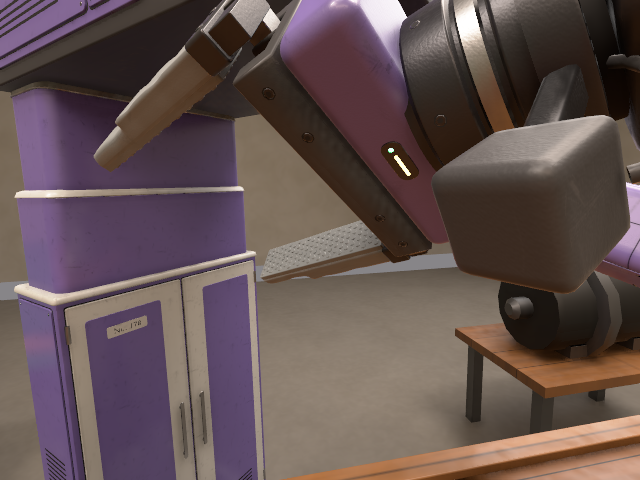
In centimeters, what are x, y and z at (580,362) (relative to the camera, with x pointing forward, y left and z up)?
(142.6, -100.2, -47.1)

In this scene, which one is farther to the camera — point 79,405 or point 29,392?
point 29,392

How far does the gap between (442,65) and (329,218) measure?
5.371m

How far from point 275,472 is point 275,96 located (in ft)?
5.537

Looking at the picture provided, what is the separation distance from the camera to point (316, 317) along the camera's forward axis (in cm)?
321.6

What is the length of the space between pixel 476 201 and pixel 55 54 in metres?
0.656

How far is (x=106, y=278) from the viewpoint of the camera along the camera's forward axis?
703 mm

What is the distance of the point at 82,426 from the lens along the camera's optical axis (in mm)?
673

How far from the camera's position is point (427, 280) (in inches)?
171.16

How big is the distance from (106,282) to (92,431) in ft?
0.905

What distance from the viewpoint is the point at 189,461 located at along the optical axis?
2.891 feet

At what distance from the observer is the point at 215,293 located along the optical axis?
914mm

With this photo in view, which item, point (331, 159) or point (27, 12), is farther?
point (27, 12)

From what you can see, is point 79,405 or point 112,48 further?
point 79,405

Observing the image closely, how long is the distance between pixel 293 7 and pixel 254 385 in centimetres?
106.7

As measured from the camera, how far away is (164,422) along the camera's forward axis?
81.6 cm

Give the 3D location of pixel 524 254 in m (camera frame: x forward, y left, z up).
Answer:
(0.063, -0.035, -0.002)

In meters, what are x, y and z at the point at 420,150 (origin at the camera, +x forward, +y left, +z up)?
(0.130, -0.035, 0.031)

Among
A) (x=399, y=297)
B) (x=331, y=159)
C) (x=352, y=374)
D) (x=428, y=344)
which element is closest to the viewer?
(x=331, y=159)

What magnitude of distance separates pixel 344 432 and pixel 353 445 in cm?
9.4

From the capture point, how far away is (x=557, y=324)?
137.3 centimetres

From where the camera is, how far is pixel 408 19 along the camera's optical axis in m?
0.122

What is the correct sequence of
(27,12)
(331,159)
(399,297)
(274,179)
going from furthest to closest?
(274,179) > (399,297) > (27,12) > (331,159)
